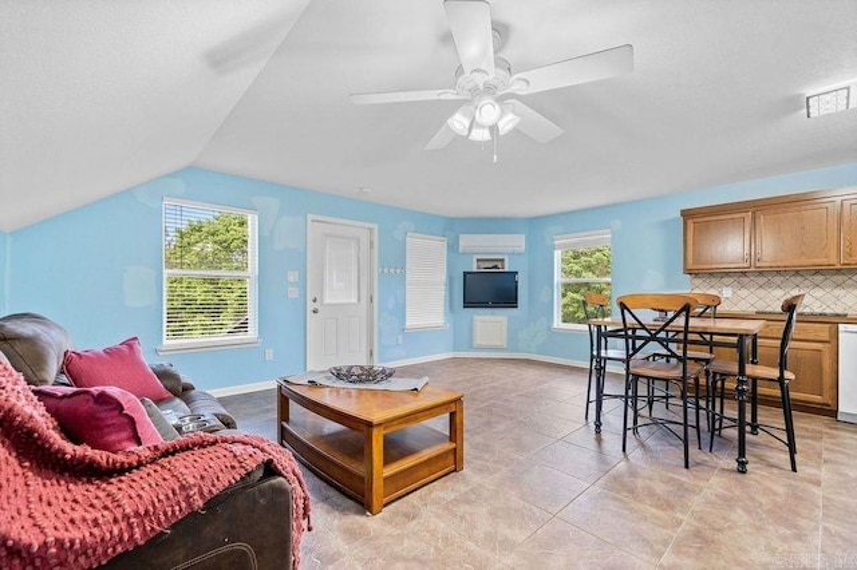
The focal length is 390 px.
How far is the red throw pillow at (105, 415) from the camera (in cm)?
95.2
